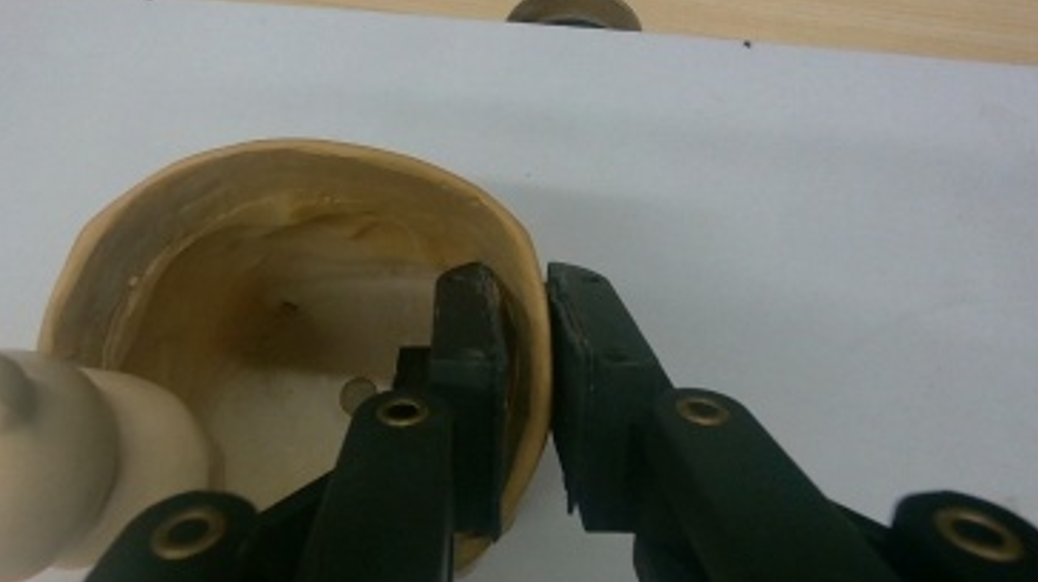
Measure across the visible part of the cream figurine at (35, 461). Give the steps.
True size ~ 2.5 cm
Edge pixels: (35, 355), (35, 574)
Size in the image = 574 - 355 = 219 px
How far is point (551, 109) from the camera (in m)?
0.18
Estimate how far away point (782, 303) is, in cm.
15.3
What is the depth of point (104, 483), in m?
0.07
